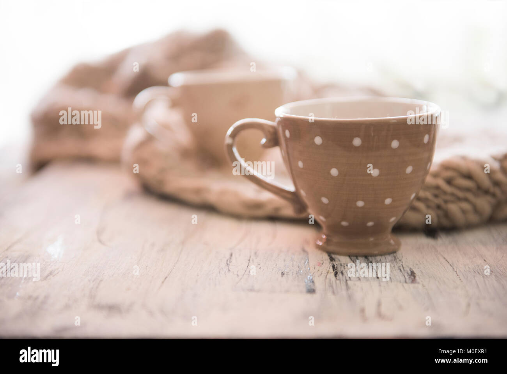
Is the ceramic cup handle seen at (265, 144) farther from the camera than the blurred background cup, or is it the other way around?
Of the ceramic cup handle seen at (265, 144) and the blurred background cup, the one farther from the camera is the blurred background cup.
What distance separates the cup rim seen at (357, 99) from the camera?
The camera is separated from the cup rim seen at (357, 99) by 50.2 cm.
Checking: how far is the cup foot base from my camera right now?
Along the camera's viewing axis, the cup foot base is 46.8 cm out.
